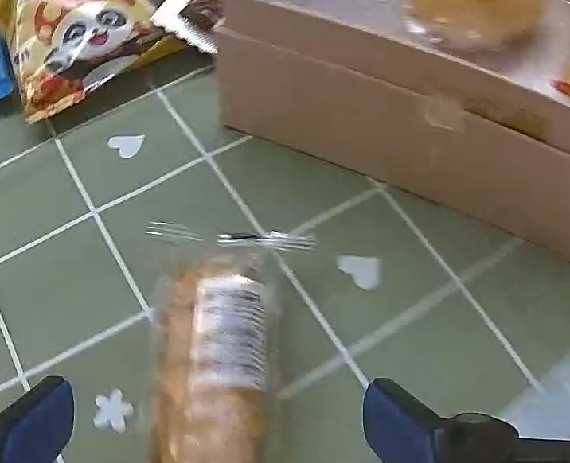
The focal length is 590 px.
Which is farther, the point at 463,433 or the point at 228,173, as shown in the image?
the point at 228,173

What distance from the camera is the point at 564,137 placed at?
17.9 centimetres

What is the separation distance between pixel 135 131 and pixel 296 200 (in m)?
0.076

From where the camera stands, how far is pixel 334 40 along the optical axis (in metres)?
0.189

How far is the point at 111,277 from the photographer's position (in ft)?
0.682

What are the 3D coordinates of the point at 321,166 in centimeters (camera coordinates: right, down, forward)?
(1.5, -2.6, 23.6)

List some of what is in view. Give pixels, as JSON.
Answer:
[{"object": "long clear-wrapped biscuit roll", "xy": [212, 394]}]

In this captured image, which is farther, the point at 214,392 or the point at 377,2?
the point at 377,2

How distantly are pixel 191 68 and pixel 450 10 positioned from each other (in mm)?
122

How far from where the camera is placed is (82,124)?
247mm

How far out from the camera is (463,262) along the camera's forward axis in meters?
0.215

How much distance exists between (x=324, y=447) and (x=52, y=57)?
199 mm

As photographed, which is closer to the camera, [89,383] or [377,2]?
[89,383]

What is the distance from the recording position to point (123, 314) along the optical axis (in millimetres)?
201

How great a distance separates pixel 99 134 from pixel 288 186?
8.5cm

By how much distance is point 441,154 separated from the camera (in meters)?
0.209

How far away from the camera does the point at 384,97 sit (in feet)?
0.651

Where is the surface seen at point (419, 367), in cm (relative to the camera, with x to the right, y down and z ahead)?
(4.6, 4.5, 19.4)
